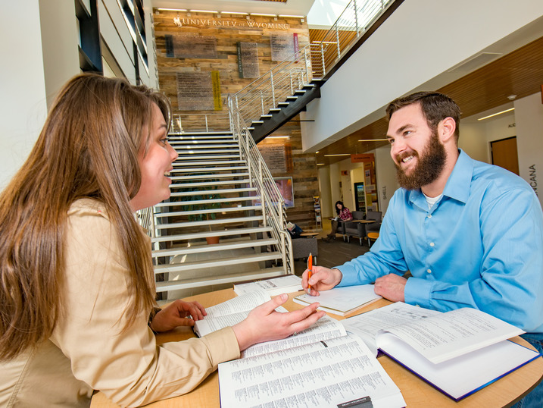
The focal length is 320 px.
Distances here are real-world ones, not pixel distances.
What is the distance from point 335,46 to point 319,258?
8115 mm

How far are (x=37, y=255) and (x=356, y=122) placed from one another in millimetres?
6520

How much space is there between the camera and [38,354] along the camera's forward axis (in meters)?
0.70

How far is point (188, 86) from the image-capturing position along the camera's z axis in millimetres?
10131

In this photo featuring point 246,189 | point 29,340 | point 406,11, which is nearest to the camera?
point 29,340

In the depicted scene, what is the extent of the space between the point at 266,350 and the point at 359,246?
7.74m

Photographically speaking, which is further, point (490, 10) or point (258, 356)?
point (490, 10)

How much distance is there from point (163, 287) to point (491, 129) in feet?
34.3

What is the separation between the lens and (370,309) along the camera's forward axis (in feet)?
3.63

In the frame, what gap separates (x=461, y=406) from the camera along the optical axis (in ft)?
1.91

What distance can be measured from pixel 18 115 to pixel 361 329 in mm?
2789

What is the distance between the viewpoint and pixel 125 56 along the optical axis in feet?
20.5

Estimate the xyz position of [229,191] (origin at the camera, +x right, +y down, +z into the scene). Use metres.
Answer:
(-0.76, -0.23, 5.84)

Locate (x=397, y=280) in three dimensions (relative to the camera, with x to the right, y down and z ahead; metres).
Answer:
(0.47, 0.28, 1.17)

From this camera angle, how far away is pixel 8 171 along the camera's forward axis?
2436mm

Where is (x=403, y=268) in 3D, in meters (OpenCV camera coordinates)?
(0.67, 0.33, 1.60)

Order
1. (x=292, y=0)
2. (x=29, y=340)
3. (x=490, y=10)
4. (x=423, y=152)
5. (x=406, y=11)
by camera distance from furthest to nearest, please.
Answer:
(x=292, y=0) > (x=406, y=11) > (x=490, y=10) > (x=423, y=152) > (x=29, y=340)

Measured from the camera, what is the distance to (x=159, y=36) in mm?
9982

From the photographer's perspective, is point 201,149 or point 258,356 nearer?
point 258,356

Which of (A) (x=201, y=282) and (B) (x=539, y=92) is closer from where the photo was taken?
(A) (x=201, y=282)

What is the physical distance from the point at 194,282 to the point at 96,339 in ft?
11.8

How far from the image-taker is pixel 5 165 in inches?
95.3

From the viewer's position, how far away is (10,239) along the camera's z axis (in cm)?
63
